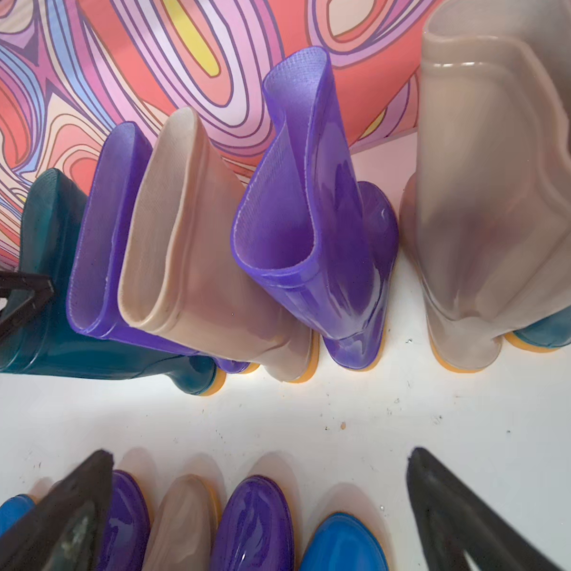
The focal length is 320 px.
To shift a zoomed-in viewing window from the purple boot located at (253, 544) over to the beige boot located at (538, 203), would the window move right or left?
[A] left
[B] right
B
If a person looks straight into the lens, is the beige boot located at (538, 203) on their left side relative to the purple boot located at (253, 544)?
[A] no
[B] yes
B
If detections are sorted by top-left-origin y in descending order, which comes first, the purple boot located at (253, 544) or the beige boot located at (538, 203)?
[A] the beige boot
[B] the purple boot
B
